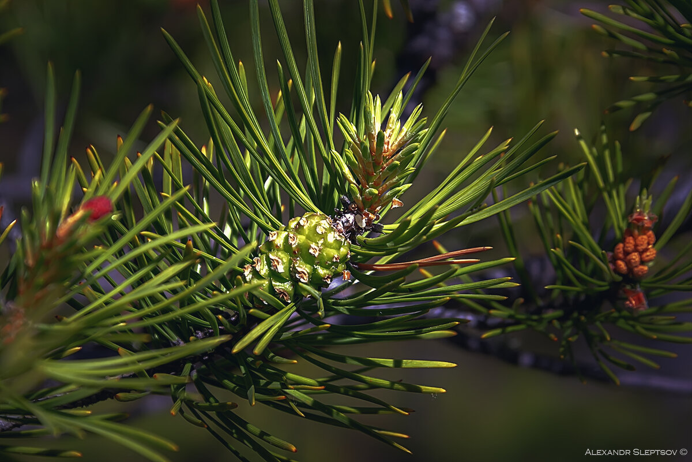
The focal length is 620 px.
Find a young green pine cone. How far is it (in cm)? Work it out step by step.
Location: (299, 257)
Edge pixels: (250, 295), (340, 233)
Apparent span = sqrt((340 - 250)**2 + (295 - 233)**2) = 109 px
Actual span ~ 2.6 cm
Distance = focal length * actual span / apparent span = 620 * 2.6 / 109 = 14.8 cm
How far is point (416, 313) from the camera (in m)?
0.150
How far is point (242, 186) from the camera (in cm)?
15.0
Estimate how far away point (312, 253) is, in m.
0.144
